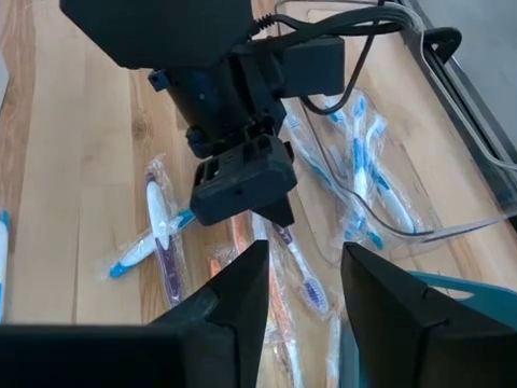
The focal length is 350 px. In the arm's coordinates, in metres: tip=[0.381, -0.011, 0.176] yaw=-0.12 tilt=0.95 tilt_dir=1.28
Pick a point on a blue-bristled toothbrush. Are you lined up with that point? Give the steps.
Blue-bristled toothbrush: pixel (315, 300)
Going straight down, the gripper lands at: (230, 351)
Offset right in the picture ≈ 0.067 m
Offset up in the picture ≈ 0.042 m
Picture right, in the arm's axes = (cos(yaw), sin(yaw)) = (cos(-0.12), sin(-0.12)) = (0.993, -0.120)
Picture up, in the arm's axes = (-sin(yaw), cos(yaw)) = (0.120, 0.993)
Move = offset right × picture right + offset up × picture up = 0.067 × (0.993, -0.120) + 0.042 × (0.120, 0.993) = (0.072, 0.034) m
New position = tip + move = (0.381, -0.011) + (0.072, 0.034) = (0.453, 0.023) m
Distance to move = √(0.072² + 0.034²) = 0.080 m
Lined up (within 0.02 m)? 0.080 ≥ 0.02, so no
